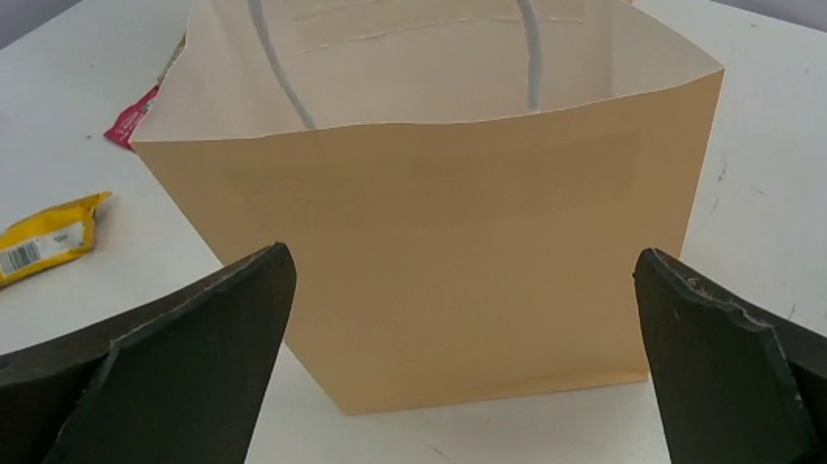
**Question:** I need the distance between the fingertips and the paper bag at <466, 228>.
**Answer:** The paper bag at <466, 228> is 4.1 inches away.

